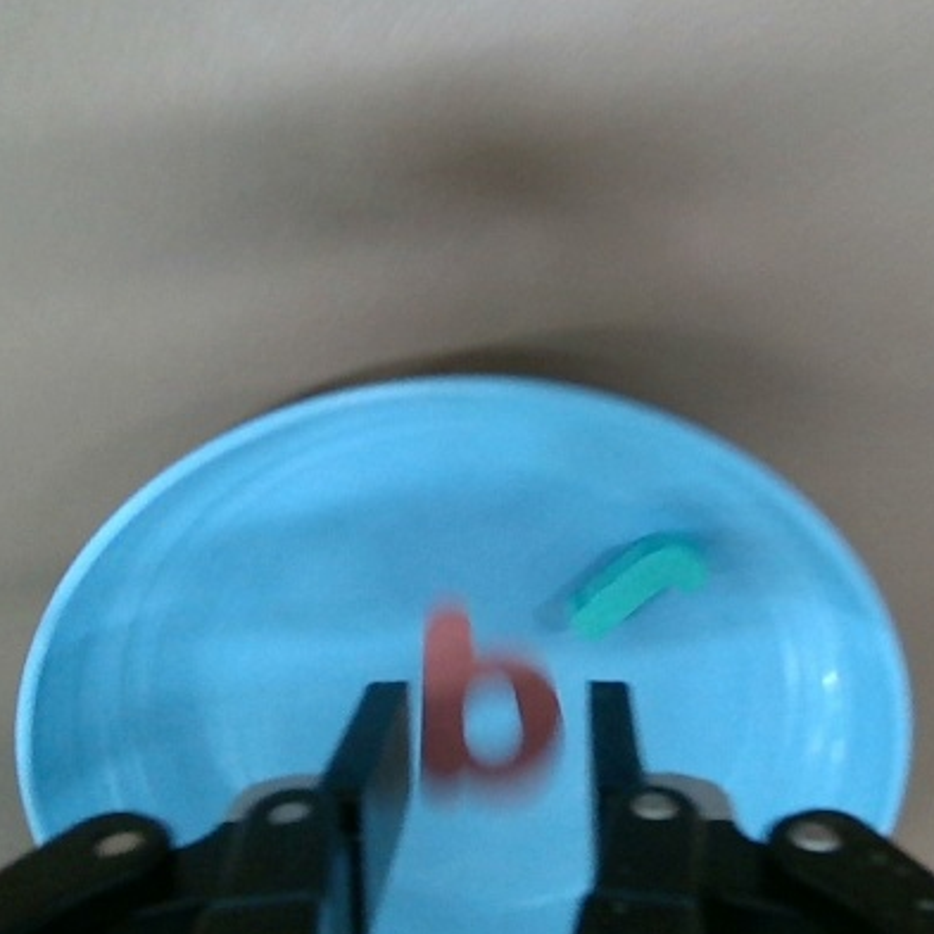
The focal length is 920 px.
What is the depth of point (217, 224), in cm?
18.6
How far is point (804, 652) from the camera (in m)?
0.213
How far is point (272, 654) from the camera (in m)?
0.212
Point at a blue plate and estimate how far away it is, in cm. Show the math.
Location: (274, 571)
Endpoints: (29, 660), (901, 660)
Span in the image = 901 - 29 = 872 px
Physical span: about 18.4 cm
Depth = focal length * physical span / span in the image = 920 * 18.4 / 872 = 19.4 cm
